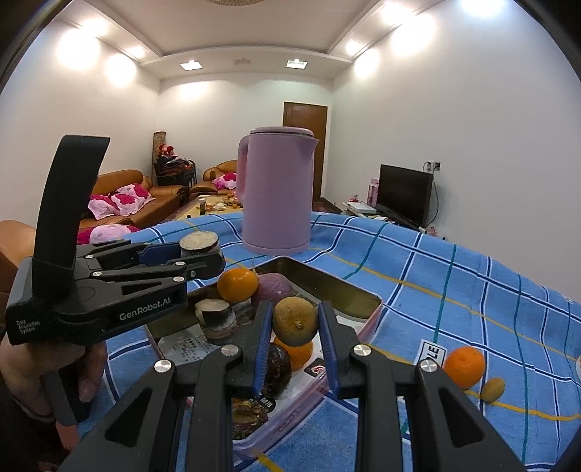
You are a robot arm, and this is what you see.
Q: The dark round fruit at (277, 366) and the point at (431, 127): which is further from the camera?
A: The point at (431, 127)
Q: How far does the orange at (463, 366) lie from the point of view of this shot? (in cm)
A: 14 centimeters
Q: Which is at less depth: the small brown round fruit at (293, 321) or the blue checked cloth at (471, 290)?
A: The small brown round fruit
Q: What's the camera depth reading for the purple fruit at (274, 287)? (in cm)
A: 23 centimeters
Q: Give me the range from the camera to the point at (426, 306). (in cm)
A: 28 centimeters
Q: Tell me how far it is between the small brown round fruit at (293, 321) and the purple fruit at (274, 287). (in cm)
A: 12 centimeters
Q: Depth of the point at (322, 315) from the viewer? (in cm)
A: 11 centimeters
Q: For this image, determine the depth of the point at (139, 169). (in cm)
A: 320 centimeters
